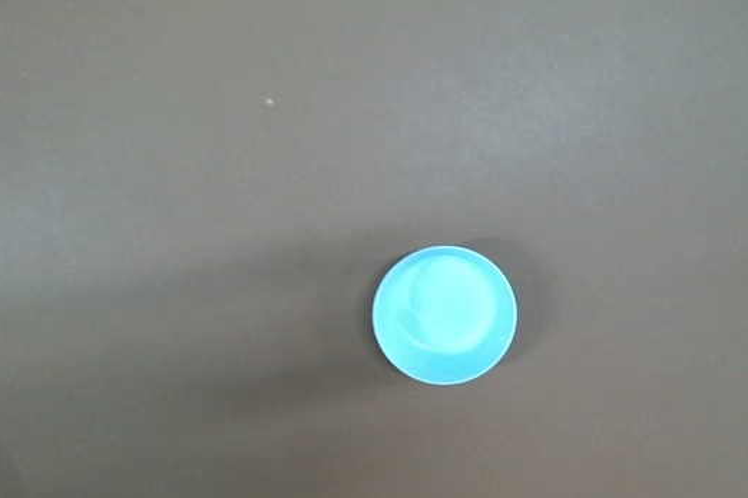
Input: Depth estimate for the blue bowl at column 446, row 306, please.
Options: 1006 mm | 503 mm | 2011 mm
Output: 503 mm
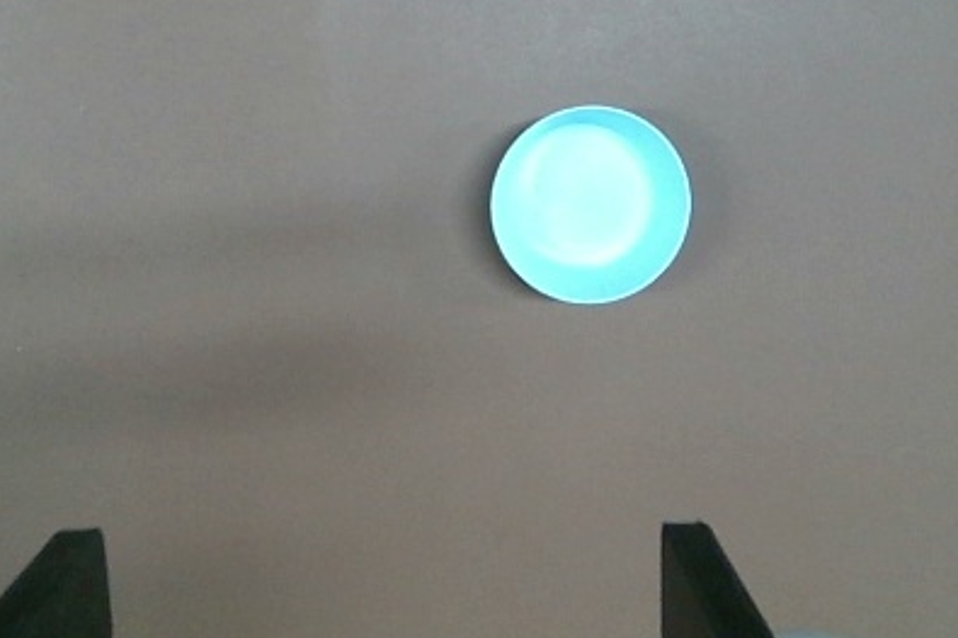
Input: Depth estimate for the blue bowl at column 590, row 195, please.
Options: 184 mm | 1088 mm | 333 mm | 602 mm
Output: 602 mm
